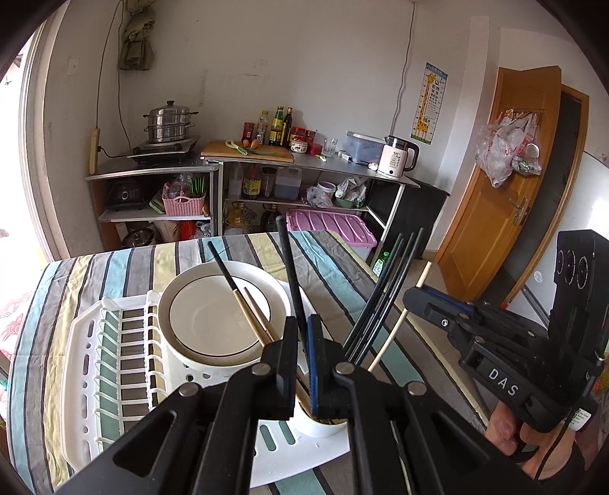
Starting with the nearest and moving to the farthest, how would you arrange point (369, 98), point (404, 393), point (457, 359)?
point (404, 393) < point (457, 359) < point (369, 98)

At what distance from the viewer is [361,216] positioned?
1.66 metres

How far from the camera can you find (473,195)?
1.49 metres

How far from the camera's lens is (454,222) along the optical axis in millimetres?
1741

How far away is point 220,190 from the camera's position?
104.8cm

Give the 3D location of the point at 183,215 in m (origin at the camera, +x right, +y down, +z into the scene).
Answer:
(-0.588, -0.230, 1.054)

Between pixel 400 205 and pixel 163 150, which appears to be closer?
pixel 163 150

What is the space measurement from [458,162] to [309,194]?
128.1cm

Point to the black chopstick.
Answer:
(292, 274)

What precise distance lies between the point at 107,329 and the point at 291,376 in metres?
0.32

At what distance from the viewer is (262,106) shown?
118.8 cm

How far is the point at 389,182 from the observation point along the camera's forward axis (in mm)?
1482

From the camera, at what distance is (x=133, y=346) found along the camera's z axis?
24.4cm

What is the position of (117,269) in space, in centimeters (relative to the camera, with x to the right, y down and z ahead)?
(-34.8, 1.4, 34.6)

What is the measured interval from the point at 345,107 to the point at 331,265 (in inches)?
51.69

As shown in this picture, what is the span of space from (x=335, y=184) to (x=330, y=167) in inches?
20.49

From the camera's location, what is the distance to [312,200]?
1.48 metres

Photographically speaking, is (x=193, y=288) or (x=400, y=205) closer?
(x=193, y=288)
